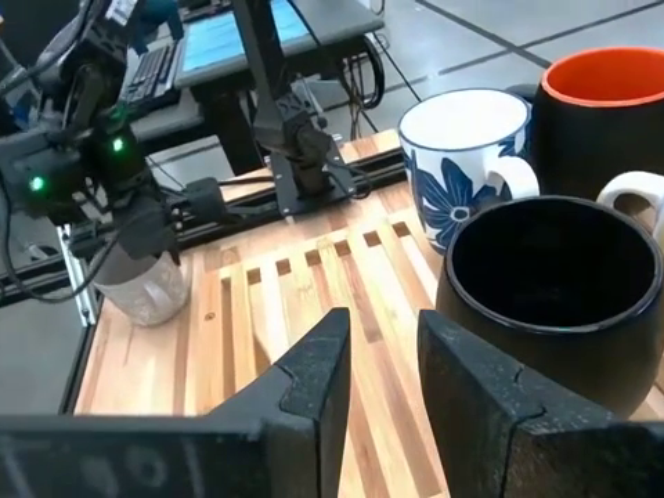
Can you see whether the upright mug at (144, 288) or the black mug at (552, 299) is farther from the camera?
The upright mug
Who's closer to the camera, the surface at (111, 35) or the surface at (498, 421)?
The surface at (498, 421)
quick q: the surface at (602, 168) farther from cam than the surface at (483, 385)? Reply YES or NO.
YES
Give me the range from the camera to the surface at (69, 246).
50.3 centimeters
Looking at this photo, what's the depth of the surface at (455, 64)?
312.8 centimeters
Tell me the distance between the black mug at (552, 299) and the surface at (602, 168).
10.6 centimeters
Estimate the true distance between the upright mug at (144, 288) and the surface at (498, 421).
55.9 centimeters
